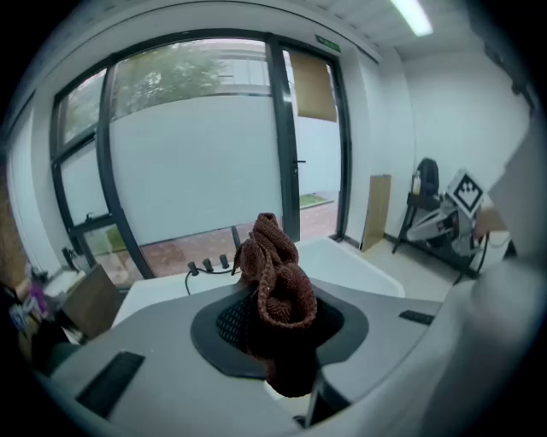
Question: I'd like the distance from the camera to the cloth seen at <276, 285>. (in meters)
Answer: Around 0.092 meters.

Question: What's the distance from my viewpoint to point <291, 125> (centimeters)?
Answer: Around 105.2 centimeters.

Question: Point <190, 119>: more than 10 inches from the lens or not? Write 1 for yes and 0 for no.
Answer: 1

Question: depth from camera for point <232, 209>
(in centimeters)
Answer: Around 114.3 centimeters.

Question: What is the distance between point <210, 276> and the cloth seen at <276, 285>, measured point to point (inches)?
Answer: Around 30.8 inches.

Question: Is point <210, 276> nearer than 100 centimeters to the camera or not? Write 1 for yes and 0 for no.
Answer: 1

